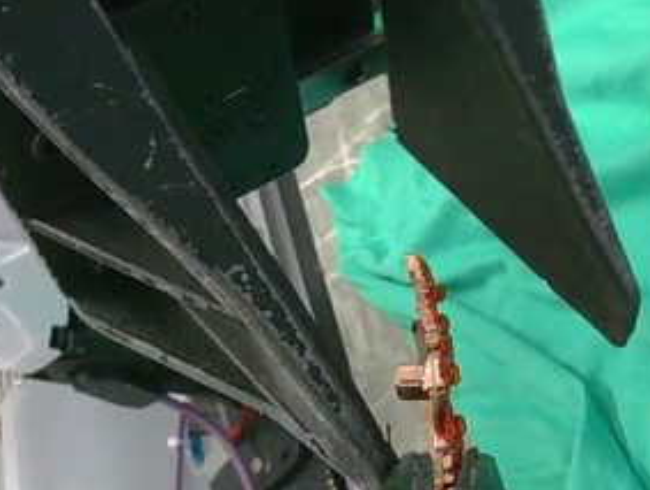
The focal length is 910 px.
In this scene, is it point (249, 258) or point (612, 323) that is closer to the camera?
point (249, 258)

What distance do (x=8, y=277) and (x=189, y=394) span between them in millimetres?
162

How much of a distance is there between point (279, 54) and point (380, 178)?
37.1 cm

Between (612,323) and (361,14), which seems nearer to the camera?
(612,323)

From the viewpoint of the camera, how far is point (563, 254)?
0.533ft

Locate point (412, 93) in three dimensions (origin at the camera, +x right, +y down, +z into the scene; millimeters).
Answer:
(18, -30, 184)

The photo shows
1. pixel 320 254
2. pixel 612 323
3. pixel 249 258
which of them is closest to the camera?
pixel 249 258

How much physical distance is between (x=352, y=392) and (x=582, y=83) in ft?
1.034

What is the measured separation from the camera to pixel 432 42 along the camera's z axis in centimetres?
16.8

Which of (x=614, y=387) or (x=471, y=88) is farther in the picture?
(x=614, y=387)

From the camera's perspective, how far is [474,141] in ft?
0.565

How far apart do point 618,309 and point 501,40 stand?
5.1 cm

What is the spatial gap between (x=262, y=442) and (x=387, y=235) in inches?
6.45

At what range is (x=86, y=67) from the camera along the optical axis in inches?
5.18

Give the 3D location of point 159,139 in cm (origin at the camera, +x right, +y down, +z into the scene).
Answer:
(-2.3, -1.4, 13.5)

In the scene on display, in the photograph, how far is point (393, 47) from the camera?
18.1 centimetres

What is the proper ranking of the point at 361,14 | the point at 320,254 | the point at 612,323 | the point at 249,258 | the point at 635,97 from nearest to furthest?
the point at 249,258, the point at 612,323, the point at 361,14, the point at 635,97, the point at 320,254

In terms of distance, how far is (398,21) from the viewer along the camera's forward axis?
0.175 meters

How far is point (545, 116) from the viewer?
0.154 meters

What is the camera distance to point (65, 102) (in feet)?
0.428

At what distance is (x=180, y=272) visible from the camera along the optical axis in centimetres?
15.4

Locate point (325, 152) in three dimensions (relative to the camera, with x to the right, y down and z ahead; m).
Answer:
(0.002, -0.060, 0.623)

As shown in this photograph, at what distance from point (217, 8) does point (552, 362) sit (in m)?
0.271
